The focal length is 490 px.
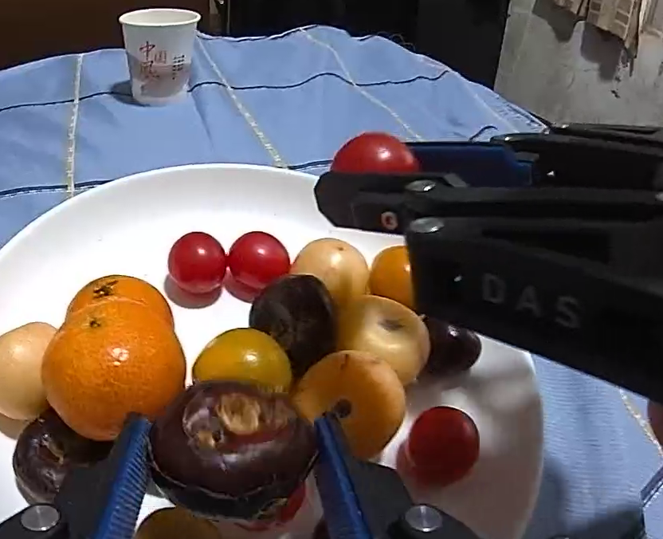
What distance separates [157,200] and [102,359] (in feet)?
0.47

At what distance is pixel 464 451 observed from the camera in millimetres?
175

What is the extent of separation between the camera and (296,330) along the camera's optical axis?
0.19 m

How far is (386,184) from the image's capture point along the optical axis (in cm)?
13.8

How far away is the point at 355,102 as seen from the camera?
48.6 cm

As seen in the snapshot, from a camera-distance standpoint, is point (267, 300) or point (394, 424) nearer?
point (394, 424)

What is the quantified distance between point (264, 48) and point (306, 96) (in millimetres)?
152

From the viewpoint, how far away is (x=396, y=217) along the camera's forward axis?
0.13 meters

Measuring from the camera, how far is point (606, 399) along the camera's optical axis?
24.4 cm

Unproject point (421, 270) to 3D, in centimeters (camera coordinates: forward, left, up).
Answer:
(8.7, -1.6, 0.0)

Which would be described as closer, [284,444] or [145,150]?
[284,444]

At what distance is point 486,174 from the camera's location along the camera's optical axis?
0.501ft

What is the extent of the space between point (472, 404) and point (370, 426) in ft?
0.23

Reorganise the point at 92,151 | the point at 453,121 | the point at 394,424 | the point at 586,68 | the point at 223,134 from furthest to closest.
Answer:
the point at 586,68, the point at 453,121, the point at 223,134, the point at 92,151, the point at 394,424

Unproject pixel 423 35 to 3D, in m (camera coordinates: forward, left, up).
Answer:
(1.411, -0.318, 0.731)

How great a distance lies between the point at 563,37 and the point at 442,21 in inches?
17.28

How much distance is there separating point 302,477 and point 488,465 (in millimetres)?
116

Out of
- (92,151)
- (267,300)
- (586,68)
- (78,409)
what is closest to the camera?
(78,409)

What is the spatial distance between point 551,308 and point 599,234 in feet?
0.06

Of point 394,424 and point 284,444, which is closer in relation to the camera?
point 284,444

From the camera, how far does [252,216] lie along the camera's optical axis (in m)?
0.27

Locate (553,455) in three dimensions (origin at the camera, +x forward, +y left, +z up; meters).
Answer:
(0.218, -0.117, -0.089)

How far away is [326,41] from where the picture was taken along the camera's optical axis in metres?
0.60
